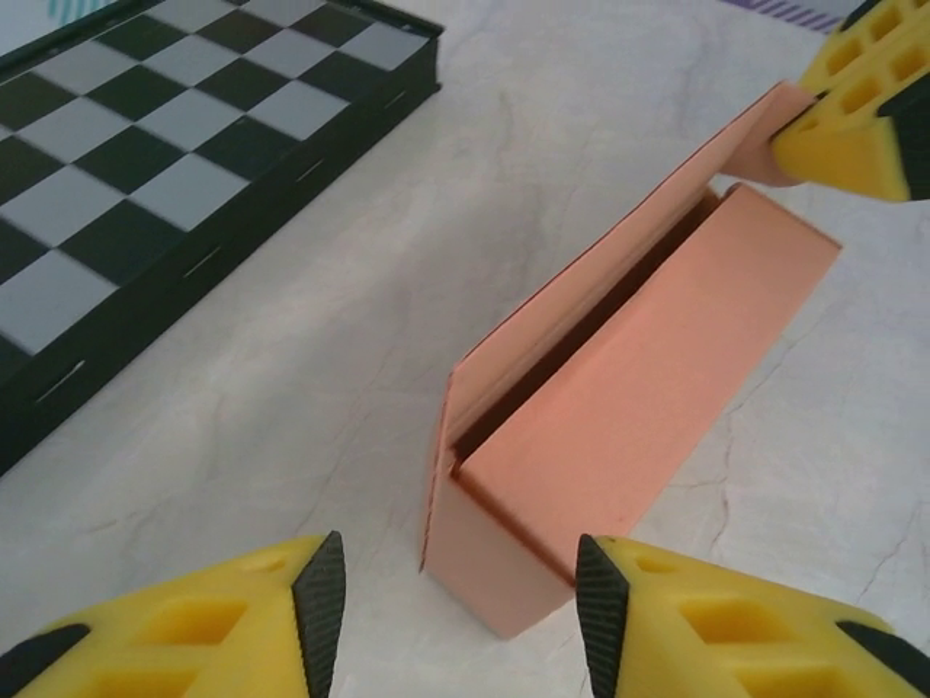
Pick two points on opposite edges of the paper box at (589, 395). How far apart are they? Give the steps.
Actual span ≈ 18.6 cm
Edges: (432, 572), (783, 178)
Apparent span = sqrt((783 - 432)^2 + (572 - 178)^2) = 528 px
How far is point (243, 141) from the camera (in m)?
0.292
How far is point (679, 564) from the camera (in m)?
0.076
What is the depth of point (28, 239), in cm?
24.8
